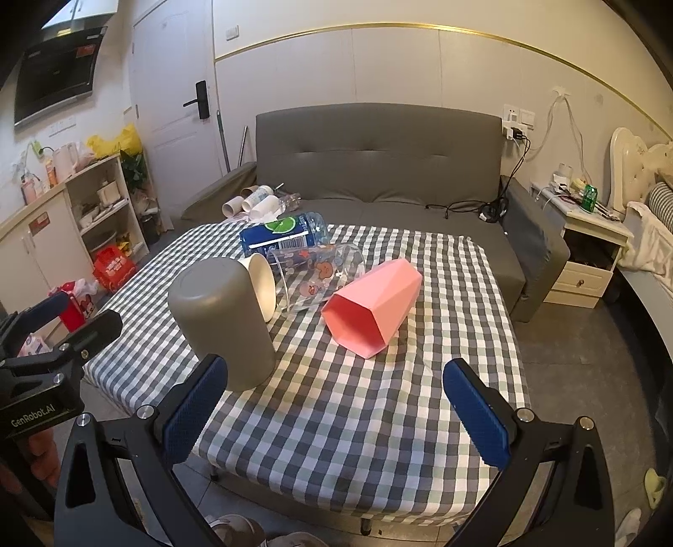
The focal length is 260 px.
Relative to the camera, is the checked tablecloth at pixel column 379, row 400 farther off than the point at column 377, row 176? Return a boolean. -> False
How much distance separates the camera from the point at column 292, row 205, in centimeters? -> Approx. 104 centimeters
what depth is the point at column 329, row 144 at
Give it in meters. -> Approx. 1.05 meters
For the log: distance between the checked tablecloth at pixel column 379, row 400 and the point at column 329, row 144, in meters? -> Approx. 1.12 meters
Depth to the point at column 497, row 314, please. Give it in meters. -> Approx. 0.26 meters
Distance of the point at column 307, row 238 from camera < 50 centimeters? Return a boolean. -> True
